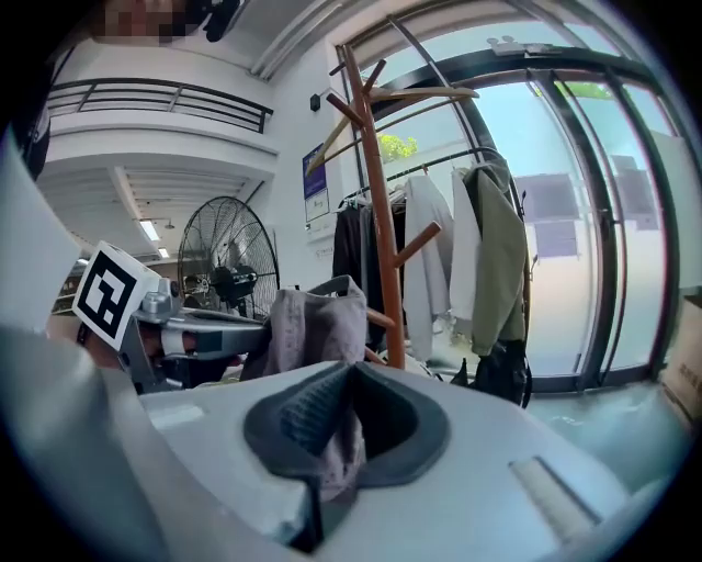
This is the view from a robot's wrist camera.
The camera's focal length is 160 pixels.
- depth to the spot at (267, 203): 73 inches
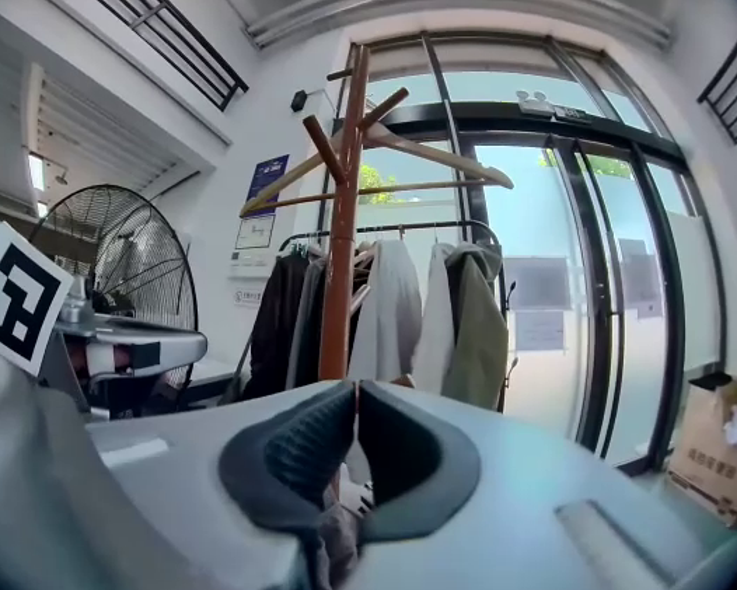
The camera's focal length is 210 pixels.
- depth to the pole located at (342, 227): 9 inches
